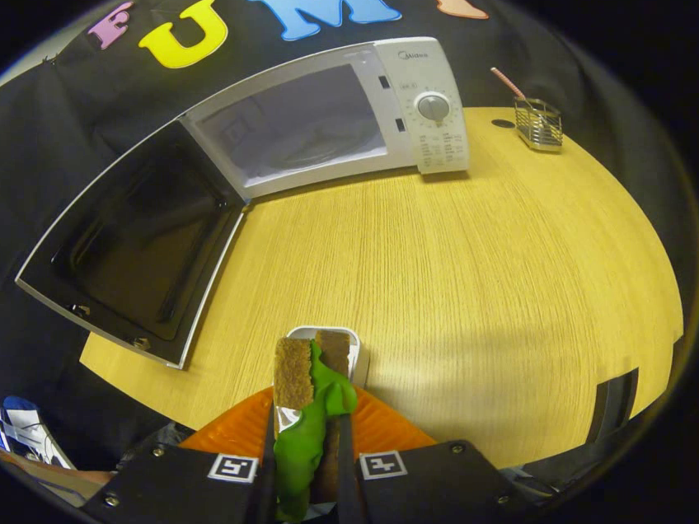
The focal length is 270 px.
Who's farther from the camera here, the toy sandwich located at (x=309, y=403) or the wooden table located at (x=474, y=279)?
I'd go with the wooden table.

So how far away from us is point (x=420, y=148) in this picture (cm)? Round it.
Maybe 33 centimeters.

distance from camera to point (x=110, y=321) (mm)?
Close to 185 millimeters.

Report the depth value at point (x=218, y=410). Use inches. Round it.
Around 9 inches.

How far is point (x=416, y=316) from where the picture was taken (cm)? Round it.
Close to 25 centimeters.

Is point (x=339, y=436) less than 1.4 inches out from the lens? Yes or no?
no

